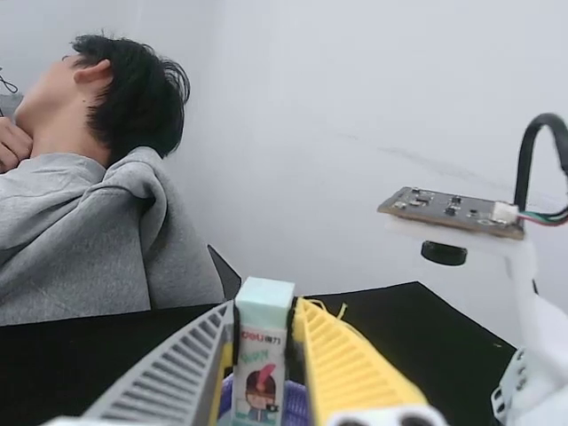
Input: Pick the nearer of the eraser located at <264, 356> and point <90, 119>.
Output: the eraser located at <264, 356>
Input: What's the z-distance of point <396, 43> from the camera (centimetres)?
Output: 76.7 cm
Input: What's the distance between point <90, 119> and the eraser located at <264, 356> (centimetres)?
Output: 46.6 cm
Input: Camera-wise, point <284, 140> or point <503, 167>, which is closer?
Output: point <503, 167>
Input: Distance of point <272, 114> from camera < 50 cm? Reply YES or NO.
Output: NO
